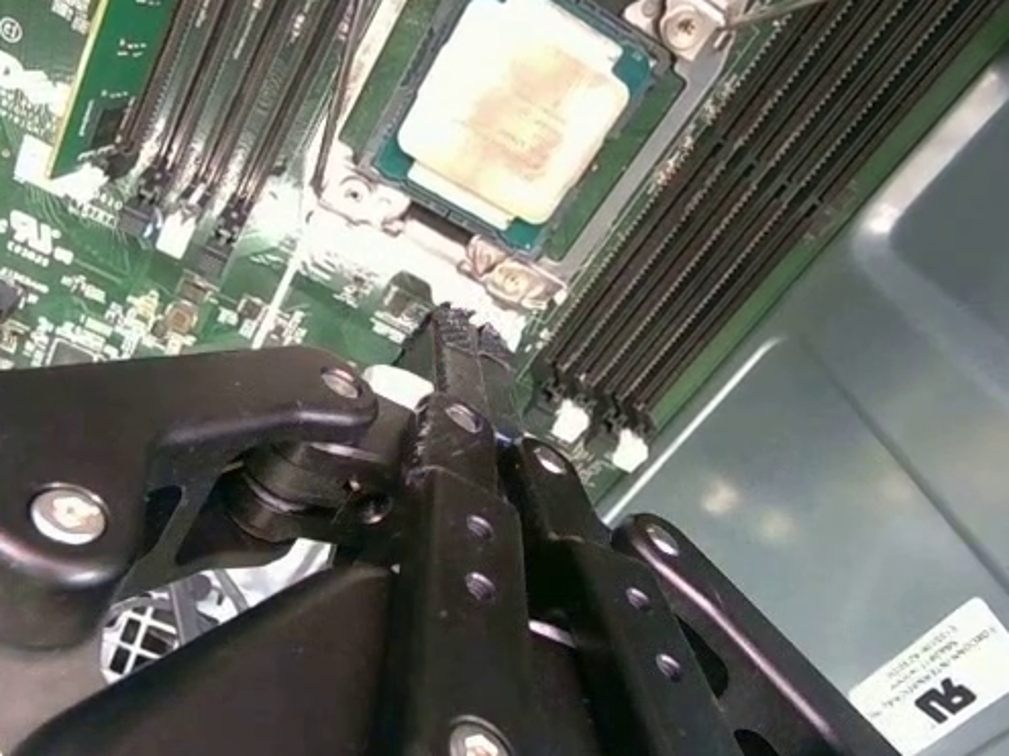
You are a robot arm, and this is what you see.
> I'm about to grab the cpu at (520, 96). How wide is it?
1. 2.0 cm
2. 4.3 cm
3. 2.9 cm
2. 4.3 cm
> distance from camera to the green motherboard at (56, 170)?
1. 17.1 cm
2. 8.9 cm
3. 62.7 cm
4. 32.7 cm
1. 17.1 cm
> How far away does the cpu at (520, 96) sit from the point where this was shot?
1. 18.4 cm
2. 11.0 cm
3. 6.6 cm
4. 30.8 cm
1. 18.4 cm
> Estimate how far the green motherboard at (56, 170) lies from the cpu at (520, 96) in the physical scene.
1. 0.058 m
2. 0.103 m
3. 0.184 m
2. 0.103 m
